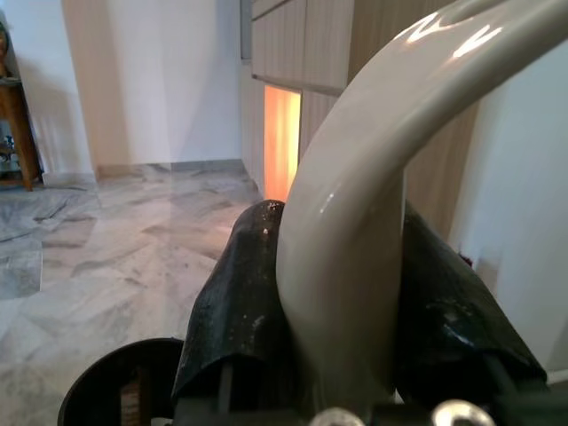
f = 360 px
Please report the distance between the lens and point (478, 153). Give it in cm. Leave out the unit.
104.6
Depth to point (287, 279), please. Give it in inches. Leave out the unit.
2.3
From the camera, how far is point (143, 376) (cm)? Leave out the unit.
77.6
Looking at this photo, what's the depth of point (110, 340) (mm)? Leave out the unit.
1110
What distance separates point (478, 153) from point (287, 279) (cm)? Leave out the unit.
115.1
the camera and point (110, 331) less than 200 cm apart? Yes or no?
Yes.
